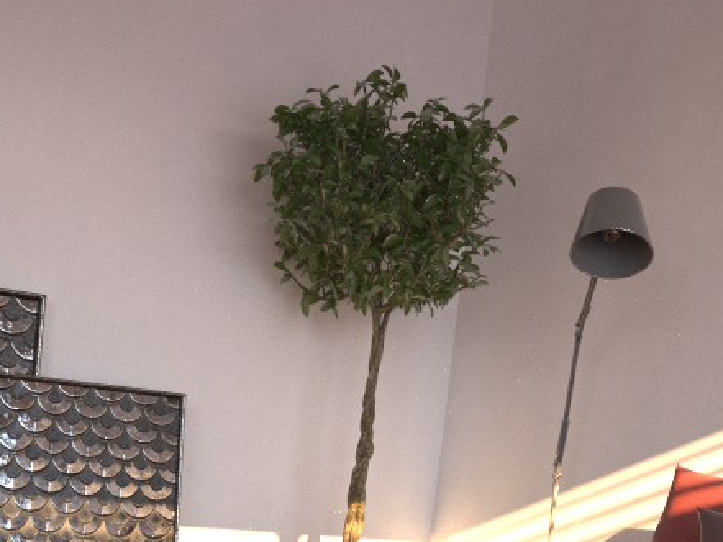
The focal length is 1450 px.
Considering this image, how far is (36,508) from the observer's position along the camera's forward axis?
387 cm

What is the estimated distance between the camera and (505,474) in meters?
4.59

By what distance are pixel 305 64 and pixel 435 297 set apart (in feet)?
3.04

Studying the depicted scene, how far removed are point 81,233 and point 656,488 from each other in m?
1.78

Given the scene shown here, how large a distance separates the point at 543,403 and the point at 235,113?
4.24 ft

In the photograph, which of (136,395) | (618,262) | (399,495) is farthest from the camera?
(399,495)

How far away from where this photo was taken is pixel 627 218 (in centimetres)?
344

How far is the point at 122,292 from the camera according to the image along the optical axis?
4.26m

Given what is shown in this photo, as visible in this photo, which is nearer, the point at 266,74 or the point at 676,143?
the point at 676,143

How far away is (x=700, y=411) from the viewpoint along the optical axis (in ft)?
13.0

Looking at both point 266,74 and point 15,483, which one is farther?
point 266,74

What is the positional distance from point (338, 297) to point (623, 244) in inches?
42.4

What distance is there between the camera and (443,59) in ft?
16.2

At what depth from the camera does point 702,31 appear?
423 cm

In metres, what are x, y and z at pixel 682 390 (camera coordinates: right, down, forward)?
(0.89, 0.33, 4.04)

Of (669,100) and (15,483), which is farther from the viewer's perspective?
(669,100)

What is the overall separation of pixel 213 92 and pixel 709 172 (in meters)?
1.46

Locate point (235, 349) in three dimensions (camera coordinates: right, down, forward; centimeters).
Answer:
(-39, 24, 446)

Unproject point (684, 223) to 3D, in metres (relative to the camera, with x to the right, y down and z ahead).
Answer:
(0.90, -0.13, 4.15)

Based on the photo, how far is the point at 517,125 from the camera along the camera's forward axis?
4839mm

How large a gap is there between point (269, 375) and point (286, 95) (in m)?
0.86

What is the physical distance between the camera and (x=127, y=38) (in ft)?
14.1

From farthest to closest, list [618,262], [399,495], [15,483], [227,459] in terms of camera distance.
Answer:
[399,495] → [227,459] → [15,483] → [618,262]
